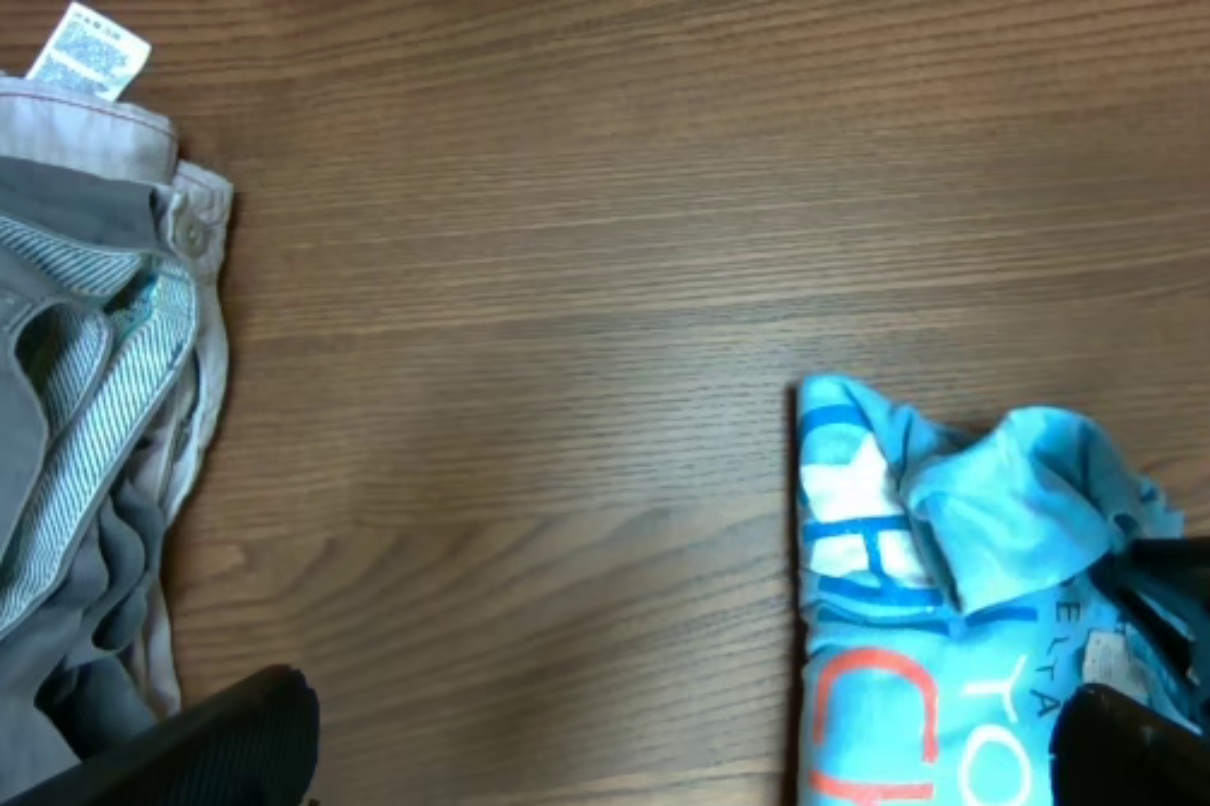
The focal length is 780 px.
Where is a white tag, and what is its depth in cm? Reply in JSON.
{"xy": [92, 58], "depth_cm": 34.5}
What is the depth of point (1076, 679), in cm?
32.8
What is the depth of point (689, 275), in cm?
36.8
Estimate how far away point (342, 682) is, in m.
0.340
